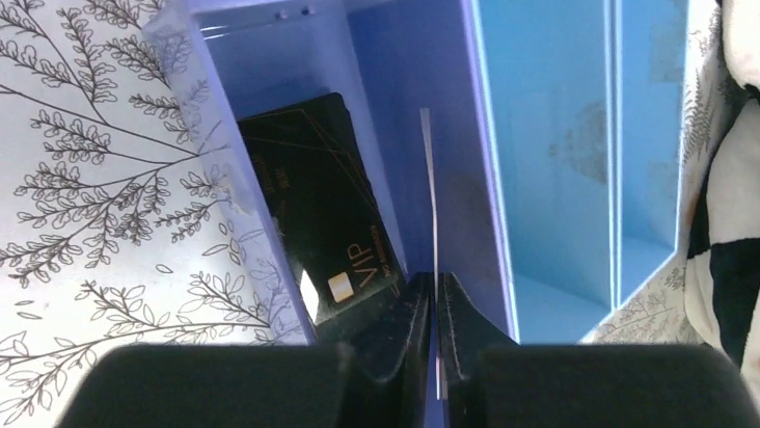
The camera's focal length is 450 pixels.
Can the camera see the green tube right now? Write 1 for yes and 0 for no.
0

